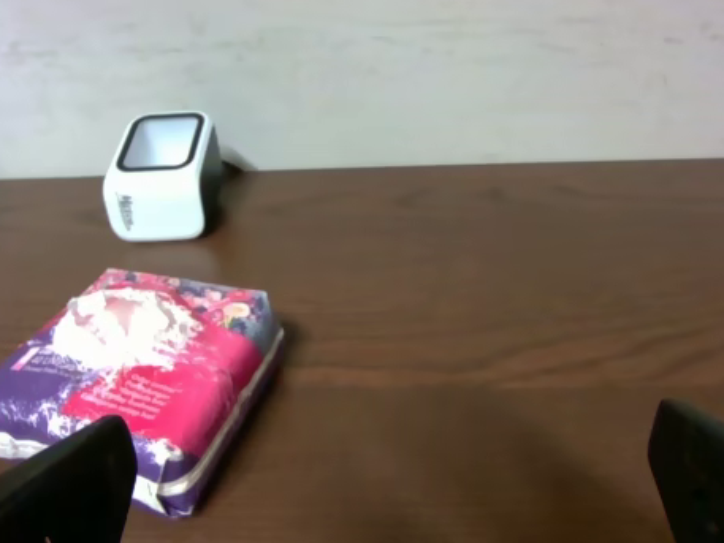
**Question:** How much distance lies between the scanner at (163,174) and the packet at (116,380), point to point?
**Answer:** 250 millimeters.

**Question:** Report the depth value at the scanner at (163,174).
**Answer:** 455 millimeters.

**Question:** What's the camera depth reading for the spot at (216,396)?
**Answer:** 247 millimeters.

**Question:** What's the z-distance of the packet at (116,380) from the camera?
**Answer:** 254 millimeters.

**Question:** What's the depth of the spot at (545,485) in this frame?
**Answer:** 256 millimeters.

